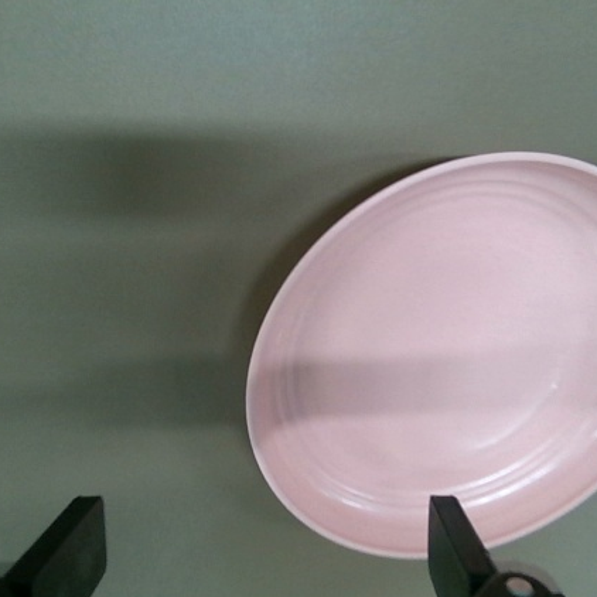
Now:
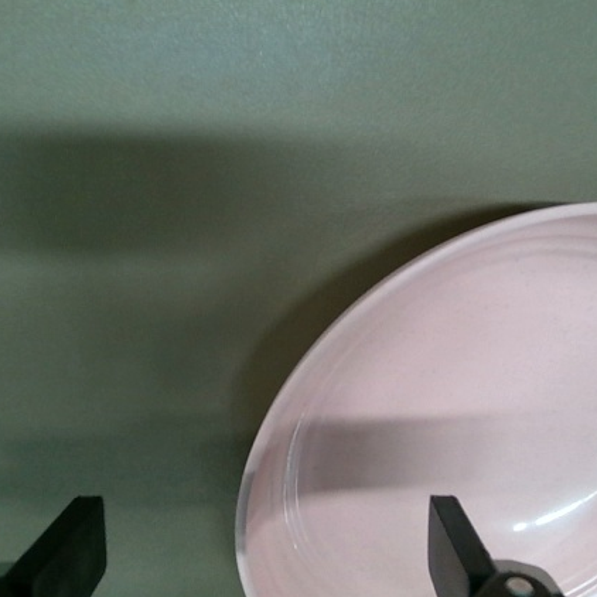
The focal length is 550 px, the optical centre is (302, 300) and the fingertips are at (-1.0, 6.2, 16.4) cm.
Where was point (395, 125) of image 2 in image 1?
[356, 100]
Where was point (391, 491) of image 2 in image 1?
[371, 415]
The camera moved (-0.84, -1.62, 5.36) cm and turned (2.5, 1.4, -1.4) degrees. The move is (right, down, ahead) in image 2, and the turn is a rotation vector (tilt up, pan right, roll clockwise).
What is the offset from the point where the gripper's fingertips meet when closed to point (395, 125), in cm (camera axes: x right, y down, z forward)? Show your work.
In image 1: (356, 100)
Lens distortion: small
Without the rotation = (356, 100) rotated by (-2.5, -1.4, 1.4) degrees = (346, 128)
Parallax in x = 346 − 395 = -49 px
Pixels from centre = 346 − 302 = 44 px
Depth = (focal length × move right − pixels from centre × move ahead) / parallax = (550 × (-0.84) − 44 × 5.36) / (-49) = (-462 − 235.84) / (-49) = -697.84 / (-49) = 14.2 cm
Right of the camera = (x − centre x) × depth / focal length = (395 − 302) × 14.2 / 550 = 2.4 cm
Down from the camera = (y − centre y) × depth / focal length = (125 − 300) × 14.2 / 550 = -4.5 cm
From the fingertips = (right, down, depth) − fingertips = (2.4, -4.5, 14.2) − (-1.0, 6.2, 16.4) = (3.4, -10.7, -2.2) cm
Between the fingers? no
